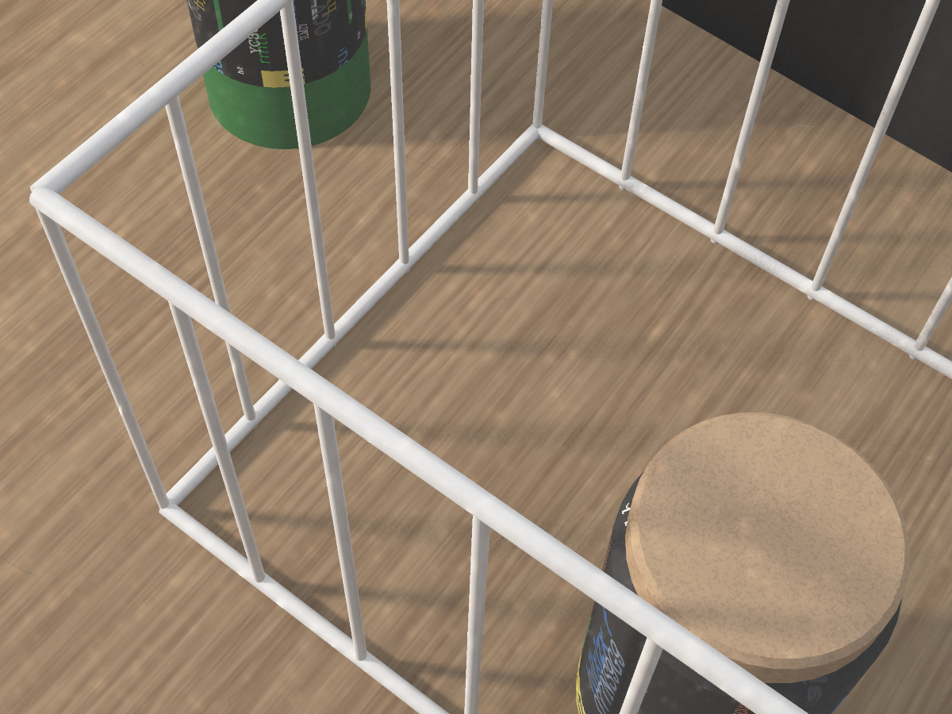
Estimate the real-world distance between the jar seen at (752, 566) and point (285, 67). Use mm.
My estimate is 316 mm.
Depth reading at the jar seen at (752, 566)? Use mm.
I'd say 349 mm.
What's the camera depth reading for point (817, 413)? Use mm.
The camera is 539 mm from point (817, 413).
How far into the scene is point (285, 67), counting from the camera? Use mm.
About 562 mm.
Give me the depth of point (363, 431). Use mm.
312 mm or so.
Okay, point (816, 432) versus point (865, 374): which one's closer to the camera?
Point (816, 432) is in front.
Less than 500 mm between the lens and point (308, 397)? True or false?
true
